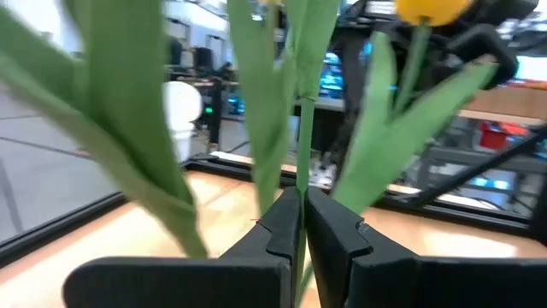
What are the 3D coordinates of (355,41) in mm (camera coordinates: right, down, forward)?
(173, -252, 602)

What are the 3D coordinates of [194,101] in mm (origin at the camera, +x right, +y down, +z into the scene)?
(-788, -537, 2678)

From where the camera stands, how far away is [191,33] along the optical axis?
4.132m

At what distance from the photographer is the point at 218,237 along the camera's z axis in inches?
16.13

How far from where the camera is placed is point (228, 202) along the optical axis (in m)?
0.531

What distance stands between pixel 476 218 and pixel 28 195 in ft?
9.415

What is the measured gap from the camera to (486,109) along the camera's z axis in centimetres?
197.5

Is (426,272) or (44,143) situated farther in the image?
(44,143)

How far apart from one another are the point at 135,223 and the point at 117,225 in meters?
0.024

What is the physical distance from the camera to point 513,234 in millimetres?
537

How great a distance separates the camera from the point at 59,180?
247.1 cm

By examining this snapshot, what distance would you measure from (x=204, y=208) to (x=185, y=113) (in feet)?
7.724

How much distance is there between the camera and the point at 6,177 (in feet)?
7.949

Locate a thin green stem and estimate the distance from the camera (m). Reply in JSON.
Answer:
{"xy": [303, 145], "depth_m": 0.114}

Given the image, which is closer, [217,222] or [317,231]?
[317,231]

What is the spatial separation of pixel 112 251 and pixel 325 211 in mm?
367

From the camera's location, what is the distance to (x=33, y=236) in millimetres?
337

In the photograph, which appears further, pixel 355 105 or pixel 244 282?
pixel 355 105
